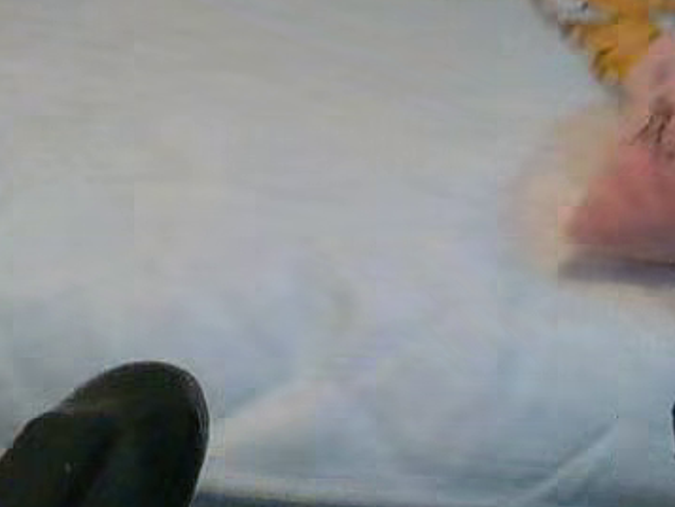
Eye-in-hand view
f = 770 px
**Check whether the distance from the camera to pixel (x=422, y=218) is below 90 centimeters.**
Yes

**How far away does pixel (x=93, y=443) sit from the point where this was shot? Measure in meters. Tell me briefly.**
Pixel (x=93, y=443) sits 0.074 meters from the camera.

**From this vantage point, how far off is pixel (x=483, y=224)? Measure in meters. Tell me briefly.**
From the lens, pixel (x=483, y=224) is about 0.535 meters away.

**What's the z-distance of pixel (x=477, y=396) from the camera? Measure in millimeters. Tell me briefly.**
From the viewpoint of this photo, pixel (x=477, y=396) is 400 millimeters away.

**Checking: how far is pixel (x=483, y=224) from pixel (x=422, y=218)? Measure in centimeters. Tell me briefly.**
From pixel (x=483, y=224) to pixel (x=422, y=218) it is 4.2 centimeters.

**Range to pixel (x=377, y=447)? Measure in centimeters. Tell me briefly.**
The distance from the camera to pixel (x=377, y=447) is 37.5 centimeters.

